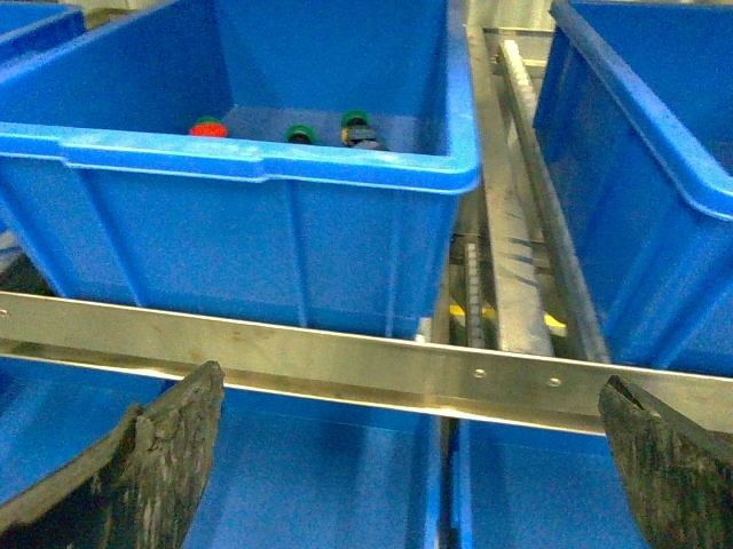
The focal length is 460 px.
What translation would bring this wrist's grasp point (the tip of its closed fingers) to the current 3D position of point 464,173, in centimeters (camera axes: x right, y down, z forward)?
(4.2, -7.7, 13.7)

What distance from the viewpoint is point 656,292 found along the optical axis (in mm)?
291

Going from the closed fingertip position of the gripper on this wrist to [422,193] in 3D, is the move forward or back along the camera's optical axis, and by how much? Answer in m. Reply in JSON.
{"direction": "forward", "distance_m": 0.155}

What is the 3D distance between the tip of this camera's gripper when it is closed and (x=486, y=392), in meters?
0.252

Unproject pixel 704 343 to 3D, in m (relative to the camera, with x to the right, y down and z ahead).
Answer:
(0.230, 0.043, 0.308)

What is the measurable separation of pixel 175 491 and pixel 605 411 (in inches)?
3.49

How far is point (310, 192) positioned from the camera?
0.873 feet

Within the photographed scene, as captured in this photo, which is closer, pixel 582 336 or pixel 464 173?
pixel 464 173

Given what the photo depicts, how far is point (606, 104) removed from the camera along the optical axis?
39.3cm

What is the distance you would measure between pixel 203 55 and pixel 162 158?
429mm

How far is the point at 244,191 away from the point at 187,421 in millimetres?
207

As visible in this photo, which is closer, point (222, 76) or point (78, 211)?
point (78, 211)

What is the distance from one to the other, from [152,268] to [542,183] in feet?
1.351

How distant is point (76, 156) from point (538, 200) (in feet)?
1.419

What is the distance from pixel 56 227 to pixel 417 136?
0.454 m

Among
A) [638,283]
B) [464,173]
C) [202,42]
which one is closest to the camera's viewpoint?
[464,173]

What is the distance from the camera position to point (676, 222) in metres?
0.272

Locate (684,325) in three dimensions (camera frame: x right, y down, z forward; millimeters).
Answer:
(205, 29, 293)

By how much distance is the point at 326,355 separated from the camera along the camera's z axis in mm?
323

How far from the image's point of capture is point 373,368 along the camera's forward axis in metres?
0.328

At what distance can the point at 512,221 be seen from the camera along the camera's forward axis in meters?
0.464

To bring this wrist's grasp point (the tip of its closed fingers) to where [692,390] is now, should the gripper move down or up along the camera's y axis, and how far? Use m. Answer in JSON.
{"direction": "down", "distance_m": 0.051}

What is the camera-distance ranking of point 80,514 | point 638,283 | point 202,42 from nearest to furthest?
point 80,514, point 638,283, point 202,42

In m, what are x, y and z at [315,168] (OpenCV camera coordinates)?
(-0.027, -0.060, 0.244)

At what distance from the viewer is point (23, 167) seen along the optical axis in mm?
285

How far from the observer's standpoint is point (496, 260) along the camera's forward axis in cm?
40.9

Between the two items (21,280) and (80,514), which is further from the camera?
(21,280)
